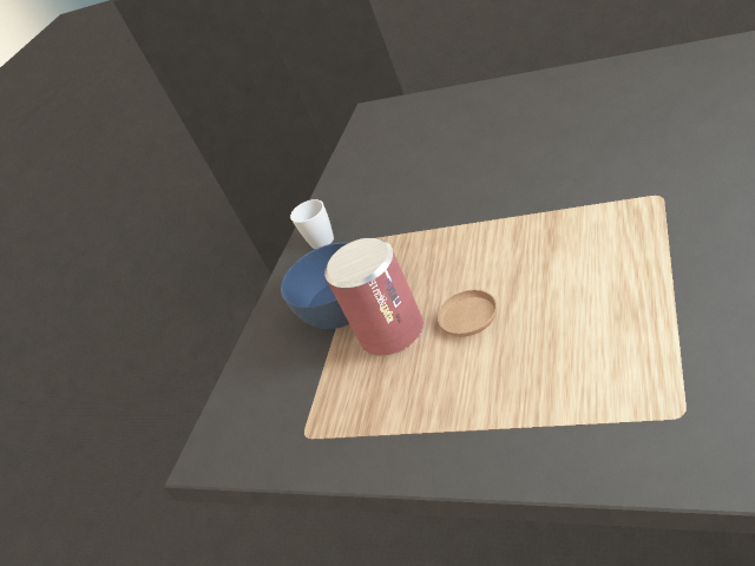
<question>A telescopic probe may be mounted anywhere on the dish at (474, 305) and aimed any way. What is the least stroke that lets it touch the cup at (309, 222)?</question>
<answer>230 millimetres</answer>
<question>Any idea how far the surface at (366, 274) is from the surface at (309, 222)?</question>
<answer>245 millimetres</answer>
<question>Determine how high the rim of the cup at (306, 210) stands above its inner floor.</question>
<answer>50 millimetres</answer>
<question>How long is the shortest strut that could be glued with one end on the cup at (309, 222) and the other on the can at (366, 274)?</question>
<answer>170 millimetres</answer>
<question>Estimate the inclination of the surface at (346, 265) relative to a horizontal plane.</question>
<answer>0 deg</answer>
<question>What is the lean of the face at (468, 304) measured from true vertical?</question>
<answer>89 deg</answer>
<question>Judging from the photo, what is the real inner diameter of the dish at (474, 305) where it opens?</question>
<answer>62 millimetres</answer>
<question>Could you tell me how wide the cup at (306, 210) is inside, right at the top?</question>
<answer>43 millimetres</answer>
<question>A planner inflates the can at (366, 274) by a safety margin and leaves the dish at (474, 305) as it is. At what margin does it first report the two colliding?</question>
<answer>18 millimetres</answer>
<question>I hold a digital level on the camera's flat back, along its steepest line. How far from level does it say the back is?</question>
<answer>52 deg</answer>
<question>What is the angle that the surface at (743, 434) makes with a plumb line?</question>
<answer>90 deg</answer>
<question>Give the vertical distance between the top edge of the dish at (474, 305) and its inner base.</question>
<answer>8 millimetres</answer>
